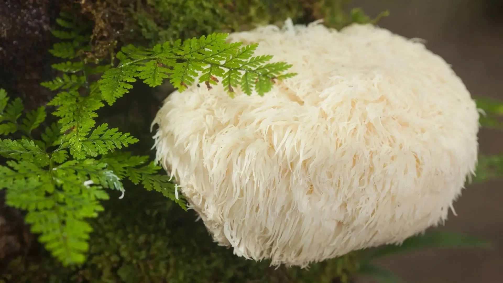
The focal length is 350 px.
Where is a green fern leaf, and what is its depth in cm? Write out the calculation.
Pixel: (76, 116)
Edge pixels: (74, 90), (77, 154)
Span in pixels = sqrt((77 - 74)^2 + (154 - 90)^2) = 64 px
Real span ≈ 3.4 cm
Depth = focal length * real span / span in pixels = 350 * 3.4 / 64 = 18.6 cm
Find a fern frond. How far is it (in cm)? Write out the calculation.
Pixel: (193, 66)
Edge pixels: (104, 72), (290, 65)
Span in pixels = sqrt((290 - 104)^2 + (72 - 65)^2) = 186 px
Real span ≈ 9.7 cm
Depth = focal length * real span / span in pixels = 350 * 9.7 / 186 = 18.3 cm
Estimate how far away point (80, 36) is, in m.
0.234
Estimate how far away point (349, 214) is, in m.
0.195
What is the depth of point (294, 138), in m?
0.182
